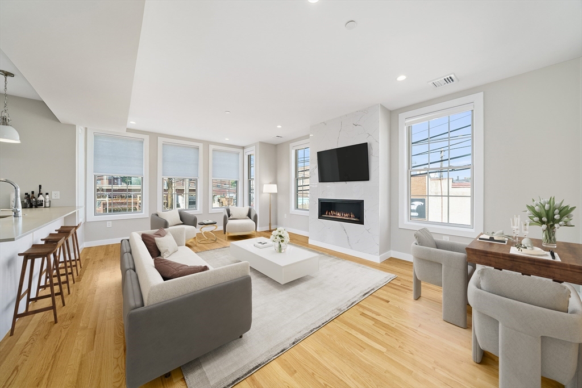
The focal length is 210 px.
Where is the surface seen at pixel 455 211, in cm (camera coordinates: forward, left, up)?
(348, -271, -28)

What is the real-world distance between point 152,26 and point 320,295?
3301mm

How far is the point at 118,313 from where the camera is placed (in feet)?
7.43

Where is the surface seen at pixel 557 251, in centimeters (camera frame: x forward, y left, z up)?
(176, -222, -48)

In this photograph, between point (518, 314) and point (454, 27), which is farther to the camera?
point (454, 27)

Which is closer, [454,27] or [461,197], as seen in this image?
[454,27]

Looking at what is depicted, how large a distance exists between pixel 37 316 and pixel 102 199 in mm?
3580

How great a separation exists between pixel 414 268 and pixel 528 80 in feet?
9.57

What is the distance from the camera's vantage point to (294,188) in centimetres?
652

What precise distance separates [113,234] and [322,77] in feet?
18.8

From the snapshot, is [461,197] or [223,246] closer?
[461,197]

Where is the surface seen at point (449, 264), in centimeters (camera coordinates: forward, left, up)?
(212, -158, -70)

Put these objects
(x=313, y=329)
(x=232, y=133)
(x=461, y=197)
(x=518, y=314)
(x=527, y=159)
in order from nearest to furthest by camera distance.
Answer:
(x=518, y=314), (x=313, y=329), (x=527, y=159), (x=461, y=197), (x=232, y=133)

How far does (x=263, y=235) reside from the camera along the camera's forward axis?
19.8ft

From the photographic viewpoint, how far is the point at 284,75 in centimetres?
281

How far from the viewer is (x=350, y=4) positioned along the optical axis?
1737mm

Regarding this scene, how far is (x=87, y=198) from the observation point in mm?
4707

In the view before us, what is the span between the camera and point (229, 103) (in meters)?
3.71

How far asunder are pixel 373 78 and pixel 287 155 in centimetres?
396

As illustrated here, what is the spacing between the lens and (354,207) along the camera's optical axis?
4316 millimetres

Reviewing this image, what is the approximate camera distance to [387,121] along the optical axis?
13.3 ft

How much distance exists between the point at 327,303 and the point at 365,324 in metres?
0.47

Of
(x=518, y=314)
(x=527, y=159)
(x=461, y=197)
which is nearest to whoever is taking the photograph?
(x=518, y=314)
